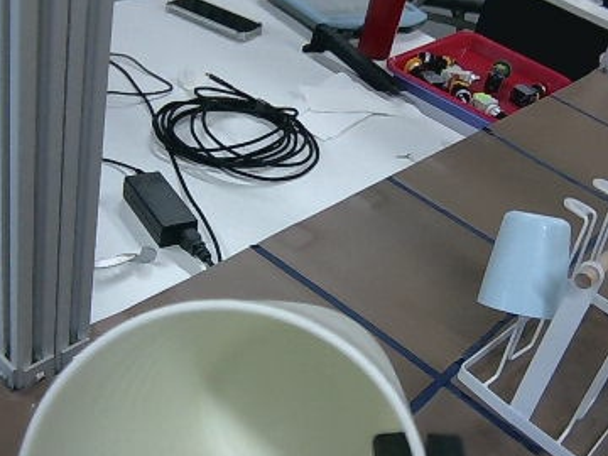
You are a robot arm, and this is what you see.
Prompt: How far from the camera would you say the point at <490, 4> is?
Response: Maybe 217.3 centimetres.

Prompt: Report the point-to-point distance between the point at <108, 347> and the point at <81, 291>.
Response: It's about 42.8 centimetres.

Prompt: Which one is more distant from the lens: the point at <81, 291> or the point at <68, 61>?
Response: Farther: the point at <81, 291>

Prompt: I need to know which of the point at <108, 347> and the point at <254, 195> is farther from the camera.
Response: The point at <254, 195> is further.

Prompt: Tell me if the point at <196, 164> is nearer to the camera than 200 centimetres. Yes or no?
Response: Yes

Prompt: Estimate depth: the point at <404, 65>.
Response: It's 136.3 centimetres away.

